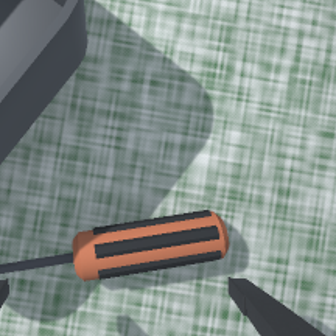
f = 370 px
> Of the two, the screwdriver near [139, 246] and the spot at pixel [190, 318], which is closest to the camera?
Pretty sure it's the screwdriver near [139, 246].
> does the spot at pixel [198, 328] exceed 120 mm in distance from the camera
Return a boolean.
true
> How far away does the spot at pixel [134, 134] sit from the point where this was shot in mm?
About 183 mm.
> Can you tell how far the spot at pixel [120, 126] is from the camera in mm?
It's 181 mm away.
